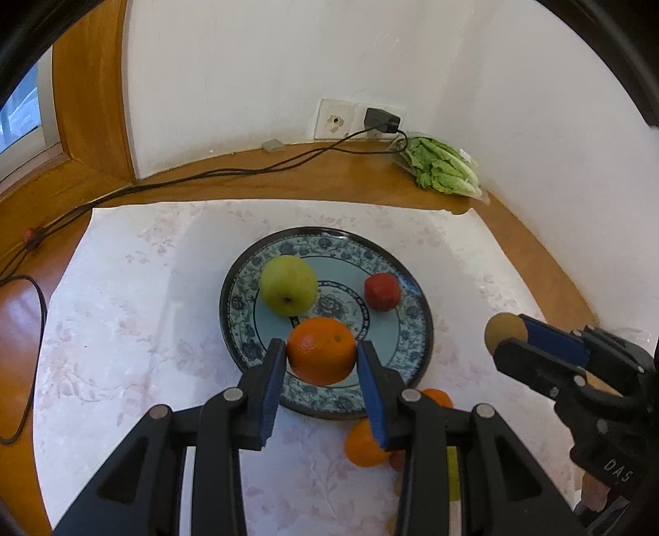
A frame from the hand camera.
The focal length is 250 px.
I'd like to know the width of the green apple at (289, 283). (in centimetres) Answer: About 4.1 centimetres
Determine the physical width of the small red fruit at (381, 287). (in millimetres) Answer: About 31 millimetres
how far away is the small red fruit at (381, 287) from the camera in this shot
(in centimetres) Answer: About 20.1 centimetres
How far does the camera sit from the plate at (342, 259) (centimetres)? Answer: About 24.4 centimetres
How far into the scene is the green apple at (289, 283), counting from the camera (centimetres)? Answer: About 17.2 centimetres
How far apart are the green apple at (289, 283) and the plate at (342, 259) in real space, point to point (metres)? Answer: About 0.087 metres
